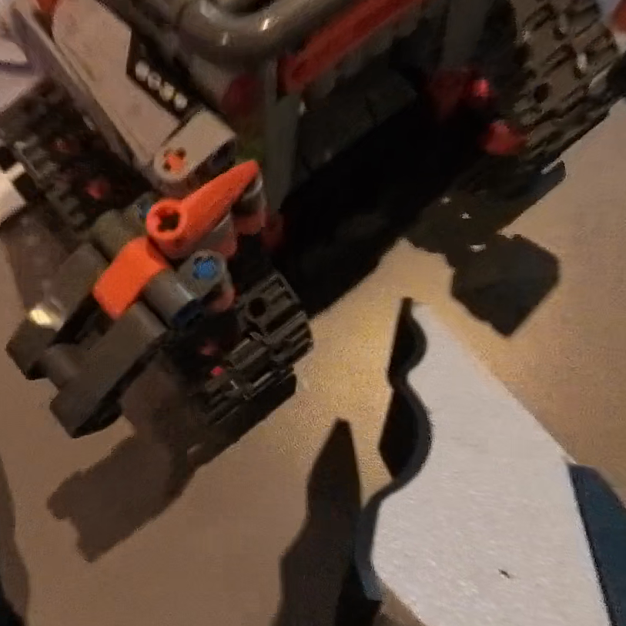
**Question:** Pixel (341, 436) — depth? In cm, please. Return JSON.
**Answer:** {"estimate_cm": 19.6}

**Question:** Figure out whether pixel (135, 346) or pixel (112, 511) is nearer the camera. Return JSON.
**Answer:** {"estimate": "pixel (135, 346)"}

**Question:** So is pixel (555, 245) further from the camera than 30cm, would you say? Return JSON.
**Answer:** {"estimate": false}

**Question:** Who is nearer to the camera, pixel (347, 179) or pixel (229, 344)? Return JSON.
**Answer:** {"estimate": "pixel (229, 344)"}

**Question:** What depth would a depth sensor at the camera report for pixel (19, 511)? In cm, please. Return JSON.
**Answer:** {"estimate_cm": 17.9}

